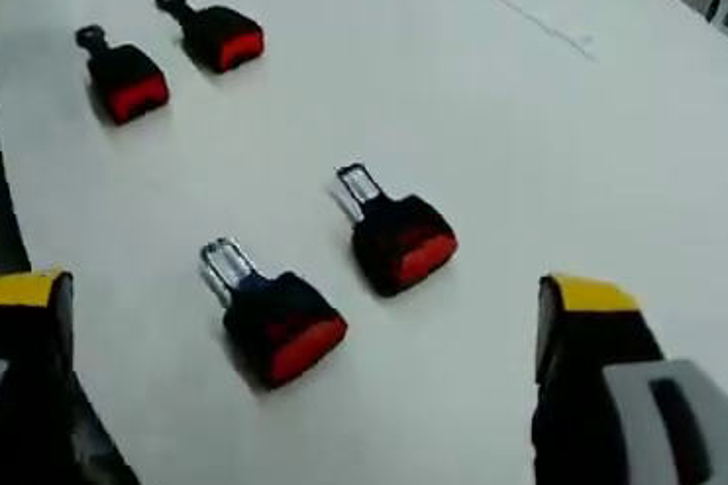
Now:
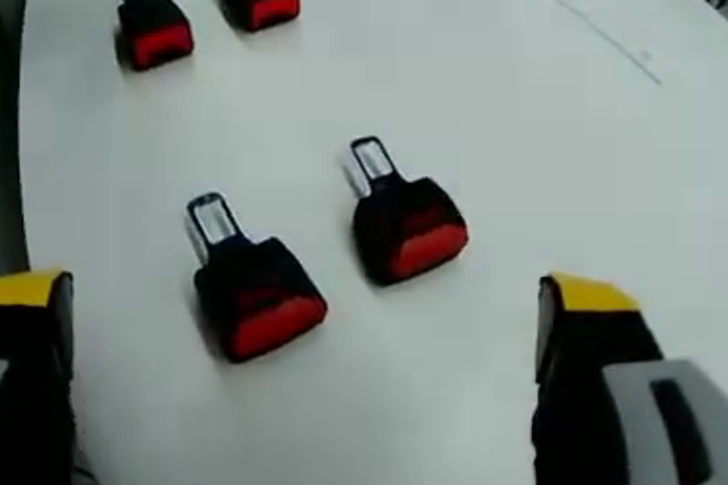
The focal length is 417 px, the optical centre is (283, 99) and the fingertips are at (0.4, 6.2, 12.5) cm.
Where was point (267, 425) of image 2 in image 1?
[306, 441]
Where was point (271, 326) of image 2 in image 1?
[301, 351]
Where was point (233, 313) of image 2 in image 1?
[266, 345]
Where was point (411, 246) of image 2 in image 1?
[410, 259]
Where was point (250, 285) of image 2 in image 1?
[276, 317]
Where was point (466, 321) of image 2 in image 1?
[467, 319]
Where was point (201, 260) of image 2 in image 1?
[222, 301]
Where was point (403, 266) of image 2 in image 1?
[405, 276]
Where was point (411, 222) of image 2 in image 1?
[405, 238]
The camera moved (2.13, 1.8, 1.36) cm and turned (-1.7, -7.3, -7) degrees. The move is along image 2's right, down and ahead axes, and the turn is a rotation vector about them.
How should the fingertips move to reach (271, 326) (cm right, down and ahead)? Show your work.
In image 1: (301, 351)
Lens distortion: large, but it has little effect on this depth
Without the rotation = (301, 351) rotated by (1.7, 7.3, 7) degrees = (324, 340)
Parallax in x = 324 - 271 = 53 px
Pixels from centre = 324 - 283 = 41 px
Depth = (focal length * move right - pixels from centre * move ahead) / parallax = (417 * 2.13 - 41 * 1.36) / 53 = (888.21 - 55.76) / 53 = 832.45 / 53 = 15.7 cm
Right of the camera ~ -0.5 cm
Down from the camera ~ 9.6 cm
From the fingertips = (right, down, depth) - fingertips = (-0.5, 9.6, 15.7) - (0.4, 6.2, 12.5) = (-0.9, 3.4, 3.2) cm
Between the fingers? no
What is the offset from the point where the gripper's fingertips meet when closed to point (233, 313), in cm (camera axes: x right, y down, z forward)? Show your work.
In image 1: (266, 345)
Lens distortion: large, but it has little effect on this depth
Without the rotation = (266, 345) rotated by (1.7, 7.3, 7) degrees = (290, 328)
Parallax in x = 290 - 233 = 57 px
Pixels from centre = 290 - 283 = 7 px
Depth = (focal length * move right - pixels from centre * move ahead) / parallax = (417 * 2.13 - 7 * 1.36) / 57 = (888.21 - 9.52) / 57 = 878.69 / 57 = 15.4 cm
Right of the camera ~ -2.0 cm
Down from the camera ~ 8.8 cm
From the fingertips = (right, down, depth) - fingertips = (-2.0, 8.8, 15.4) - (0.4, 6.2, 12.5) = (-2.4, 2.6, 2.9) cm
Between the fingers? no
